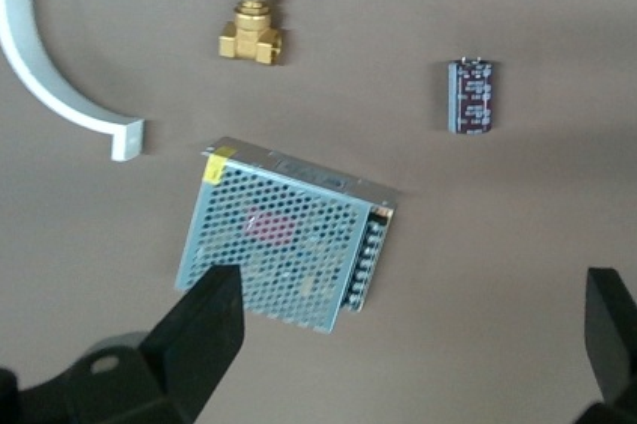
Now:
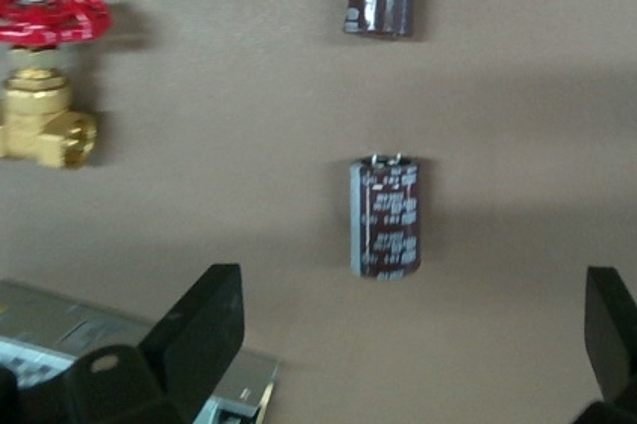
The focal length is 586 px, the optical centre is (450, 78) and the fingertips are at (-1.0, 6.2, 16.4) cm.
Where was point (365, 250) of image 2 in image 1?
[458, 115]
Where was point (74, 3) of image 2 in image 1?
out of view
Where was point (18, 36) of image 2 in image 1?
out of view
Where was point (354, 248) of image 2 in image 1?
[451, 115]
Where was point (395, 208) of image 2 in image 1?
[478, 90]
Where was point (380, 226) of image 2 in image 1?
[468, 101]
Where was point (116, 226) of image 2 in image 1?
[295, 102]
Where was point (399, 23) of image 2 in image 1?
out of view
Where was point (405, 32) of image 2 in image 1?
out of view
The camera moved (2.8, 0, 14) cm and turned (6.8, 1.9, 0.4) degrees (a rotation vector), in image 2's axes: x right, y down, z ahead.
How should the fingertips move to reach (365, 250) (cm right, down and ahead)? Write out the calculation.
Match in image 1: (458, 115)
Lens distortion: small
Corrected for the turn = (458, 115) rotated by (-6.8, -1.9, -0.4) degrees = (439, 186)
Shift in x = 439 − 365 = 74 px
Pixels from centre = 439 − 450 = -11 px
Depth = (focal length × move right − pixels from centre × move ahead) / shift = (586 × 2.8 − (-11) × 14) / 74 = (1640.8 − (-154)) / 74 = 1794.8 / 74 = 24.3 cm
Right of the camera = (x − centre x) × depth / focal length = (365 − 450) × 24.3 / 586 = -3.5 cm
Down from the camera = (y − centre y) × depth / focal length = (250 − 78) × 24.3 / 586 = 7.1 cm
Offset = (right, down, depth) − fingertips = (-3.5, 7.1, 24.3) − (-1.0, 6.2, 16.4) = (-2.5, 0.9, 7.9) cm
Between the fingers? no
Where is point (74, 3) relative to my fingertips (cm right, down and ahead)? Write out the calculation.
Match in image 1: out of view, so can't triangulate
Depth by eye ≈ 22.9 cm
Right of the camera ≈ -14.9 cm
Down from the camera ≈ -3.0 cm
Offset = (right, down, depth) − fingertips = (-14.9, -3.0, 22.9) − (-1.0, 6.2, 16.4) = (-13.9, -9.2, 6.5) cm
Between the fingers? no
